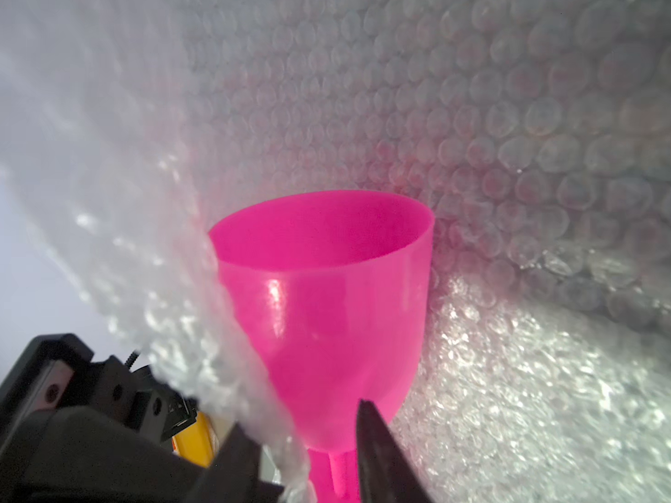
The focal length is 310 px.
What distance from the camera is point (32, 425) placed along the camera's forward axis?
8.4 centimetres

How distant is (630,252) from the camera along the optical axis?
0.090 m

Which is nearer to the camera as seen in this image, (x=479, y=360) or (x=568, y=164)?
(x=568, y=164)

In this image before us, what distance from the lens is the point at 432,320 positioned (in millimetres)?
147

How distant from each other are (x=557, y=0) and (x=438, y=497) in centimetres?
21.0

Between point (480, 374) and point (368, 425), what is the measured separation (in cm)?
7.3

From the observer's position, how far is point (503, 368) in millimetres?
127

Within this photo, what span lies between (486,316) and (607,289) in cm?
3.8

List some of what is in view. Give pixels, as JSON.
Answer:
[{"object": "hot pink goblet", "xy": [326, 322]}]

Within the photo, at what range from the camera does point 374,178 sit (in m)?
0.147

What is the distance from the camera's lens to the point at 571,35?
0.085 m

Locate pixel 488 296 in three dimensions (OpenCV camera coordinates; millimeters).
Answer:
(57, 16, 124)

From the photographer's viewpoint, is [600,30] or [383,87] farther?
[383,87]

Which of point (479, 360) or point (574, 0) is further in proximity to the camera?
point (479, 360)

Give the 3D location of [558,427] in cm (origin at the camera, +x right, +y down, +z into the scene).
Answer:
(7.8, 5.8, 11.8)

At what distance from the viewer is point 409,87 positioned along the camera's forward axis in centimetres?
12.0

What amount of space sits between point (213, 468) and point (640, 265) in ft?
0.383

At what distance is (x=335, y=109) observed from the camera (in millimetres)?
152
